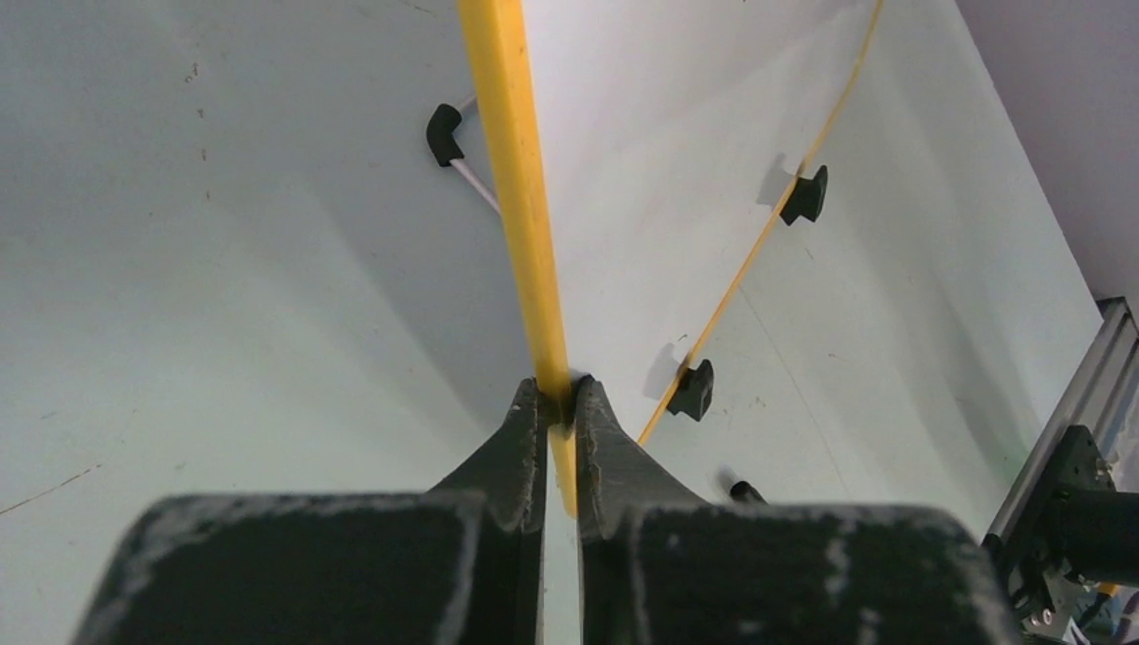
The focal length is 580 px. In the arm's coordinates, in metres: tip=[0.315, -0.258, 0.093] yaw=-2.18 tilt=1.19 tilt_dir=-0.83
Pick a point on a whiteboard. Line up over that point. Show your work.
Whiteboard: at (677, 182)
Where the gripper would land: (459, 423)
Gap right in the picture: about 0.028 m
Gap up in the picture: about 0.062 m
Picture right, in the arm's axes = (cos(yaw), sin(yaw)) = (cos(-2.18), sin(-2.18)) = (-0.572, -0.820)
Picture up, in the arm's axes = (-sin(yaw), cos(yaw)) = (0.820, -0.572)
Move = gap right * picture right + gap up * picture up = 0.028 * (-0.572, -0.820) + 0.062 * (0.820, -0.572) = (0.035, -0.058) m
Goal = tip + move = (0.315, -0.258) + (0.035, -0.058) = (0.350, -0.316) m
Length of the move = sqrt(0.035^2 + (-0.058)^2) = 0.068 m
Lined up before moving (within 0.02 m)? 0.068 >= 0.02, so no
